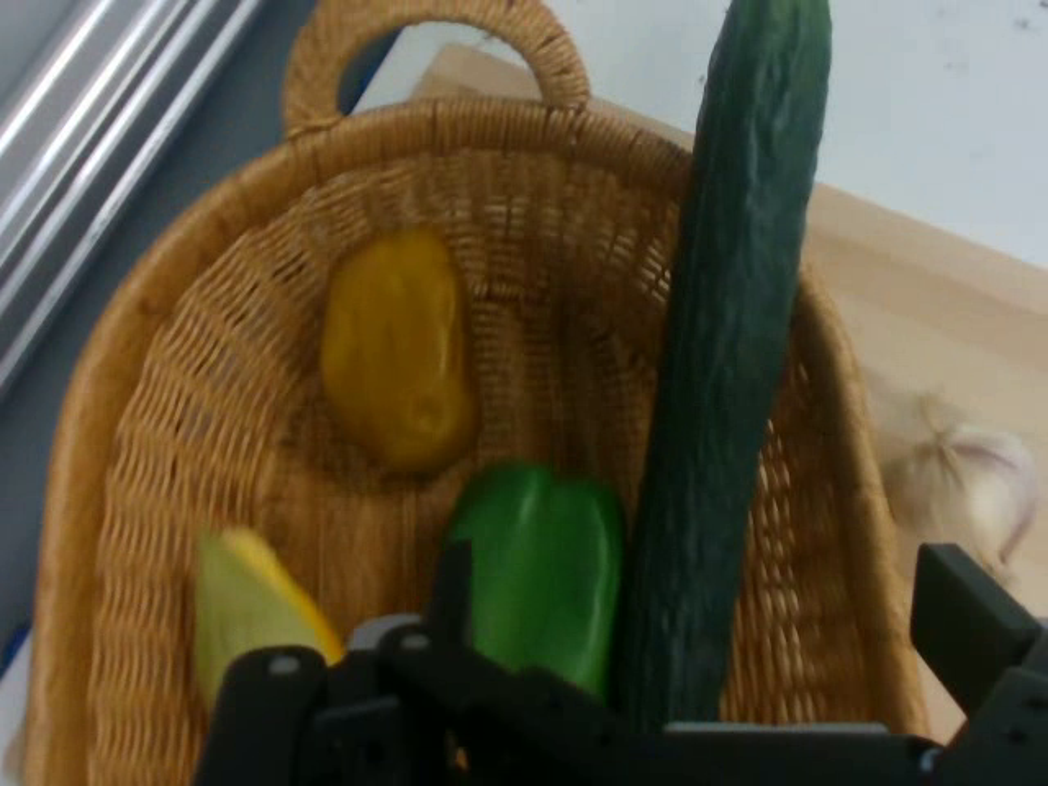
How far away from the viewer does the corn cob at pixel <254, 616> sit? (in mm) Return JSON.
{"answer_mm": 323}
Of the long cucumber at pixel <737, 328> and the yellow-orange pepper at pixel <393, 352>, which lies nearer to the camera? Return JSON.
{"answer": "long cucumber"}
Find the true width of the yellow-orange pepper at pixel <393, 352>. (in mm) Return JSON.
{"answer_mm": 53}
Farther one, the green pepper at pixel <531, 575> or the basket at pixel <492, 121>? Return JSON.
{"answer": "basket"}
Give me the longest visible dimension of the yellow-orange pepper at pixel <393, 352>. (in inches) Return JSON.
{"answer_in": 3.5}
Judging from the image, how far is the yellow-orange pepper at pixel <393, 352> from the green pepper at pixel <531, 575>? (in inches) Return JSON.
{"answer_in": 3.7}
